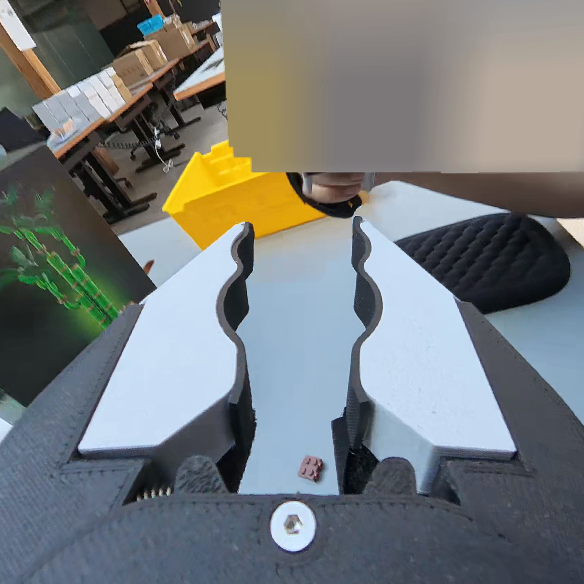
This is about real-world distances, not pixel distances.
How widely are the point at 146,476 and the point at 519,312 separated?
35.6 cm

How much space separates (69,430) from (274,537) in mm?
40

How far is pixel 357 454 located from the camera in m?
0.302

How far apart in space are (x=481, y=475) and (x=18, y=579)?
0.213 feet

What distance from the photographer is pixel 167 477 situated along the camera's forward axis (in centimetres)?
7.0

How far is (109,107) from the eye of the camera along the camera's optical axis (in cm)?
299.8

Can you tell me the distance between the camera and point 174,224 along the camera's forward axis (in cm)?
78.5

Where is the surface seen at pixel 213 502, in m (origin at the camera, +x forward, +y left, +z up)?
(0.056, 0.010, -0.028)

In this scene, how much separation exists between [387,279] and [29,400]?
0.379 metres

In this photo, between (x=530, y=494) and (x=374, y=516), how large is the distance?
0.081 ft

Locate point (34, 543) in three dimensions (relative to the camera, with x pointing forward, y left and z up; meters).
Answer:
(0.057, 0.035, -0.033)

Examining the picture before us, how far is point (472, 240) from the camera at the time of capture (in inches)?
15.53

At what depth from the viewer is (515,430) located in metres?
0.066

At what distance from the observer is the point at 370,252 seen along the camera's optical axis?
0.111 meters

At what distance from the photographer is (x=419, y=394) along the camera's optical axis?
0.239 ft

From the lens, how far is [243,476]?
0.340 metres

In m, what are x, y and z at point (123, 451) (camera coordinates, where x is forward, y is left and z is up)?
(0.067, 0.027, -0.025)
